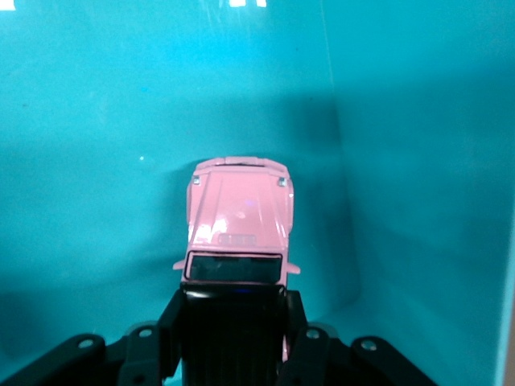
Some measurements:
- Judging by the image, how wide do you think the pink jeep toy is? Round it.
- ~0.05 m
